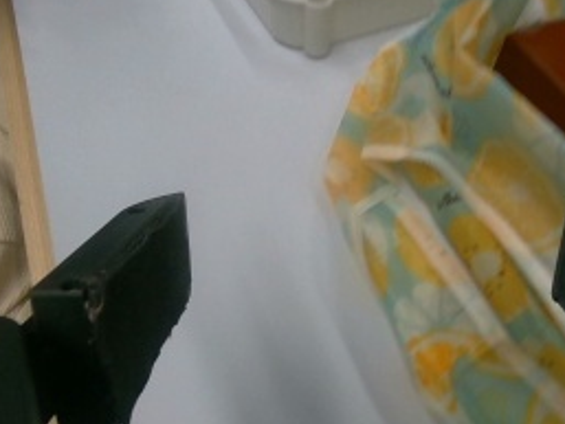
Question: Can you tell how far the point at [102, 321] is from the camera, in cm? Digits only.
Answer: 6.8

Question: Work out how far the point at [282, 218] is from the point at [137, 7]. Use cm. Digits only.
Answer: 19.9

Question: Tell me how far into the scene the point at [295, 45] sits, measured from the camera. Use cm. Digits only.
Answer: 29.2

Question: The point at [133, 321] is how far from the point at [25, 365], in cm? Digits only.
Answer: 1.8

Question: does the point at [133, 321] exceed 12 centimeters in distance from the camera
Answer: no

Question: Where along the depth axis is the point at [25, 365], counting from the camera, in cm? Digits only.
Answer: 6.0

Question: Which sits further from the lens, the point at [137, 7] or the point at [214, 97]?
Answer: point at [137, 7]

